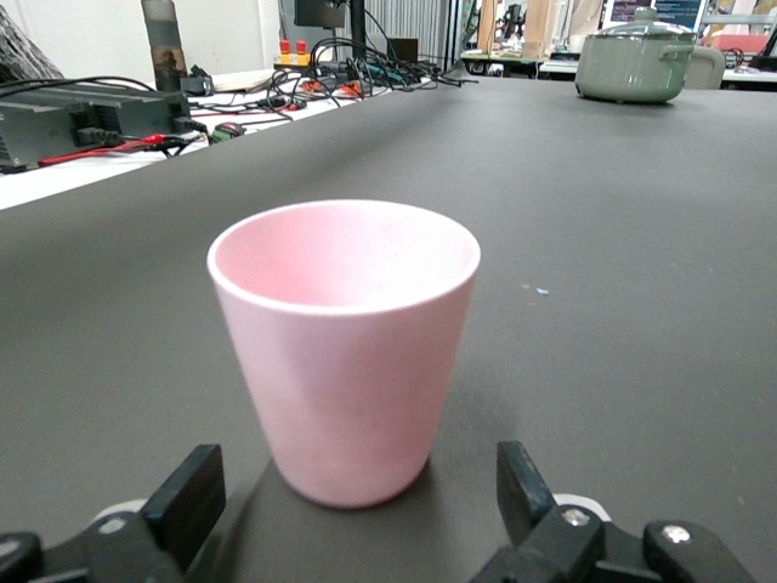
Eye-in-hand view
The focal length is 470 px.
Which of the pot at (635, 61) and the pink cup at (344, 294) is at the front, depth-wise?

The pink cup.

